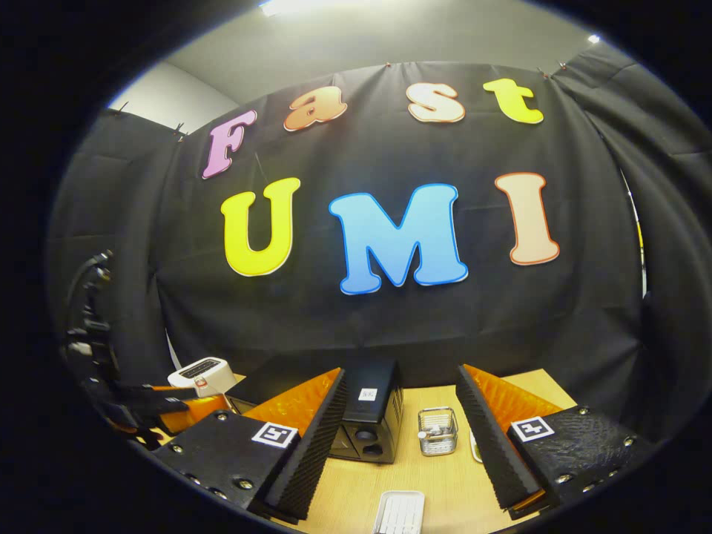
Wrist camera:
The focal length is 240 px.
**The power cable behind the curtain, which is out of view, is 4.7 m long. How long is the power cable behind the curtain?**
4.7 m long

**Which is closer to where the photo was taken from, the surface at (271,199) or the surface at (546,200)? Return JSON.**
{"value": "surface at (546,200)"}

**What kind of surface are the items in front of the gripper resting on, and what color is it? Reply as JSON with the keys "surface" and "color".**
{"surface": "table", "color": "light wood"}

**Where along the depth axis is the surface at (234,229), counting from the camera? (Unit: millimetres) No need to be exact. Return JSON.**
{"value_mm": 688}

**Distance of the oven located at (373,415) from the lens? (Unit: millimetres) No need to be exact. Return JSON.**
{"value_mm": 297}

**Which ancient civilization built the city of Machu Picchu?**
Machu Picchu was built by the Inca civilization.

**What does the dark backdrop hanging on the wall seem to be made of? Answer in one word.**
Fabric

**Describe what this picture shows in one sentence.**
A fisheye view from between two black and orange gripper fingers shows a table with several items in front of a black cloth backdrop decorated with large colorful letters.

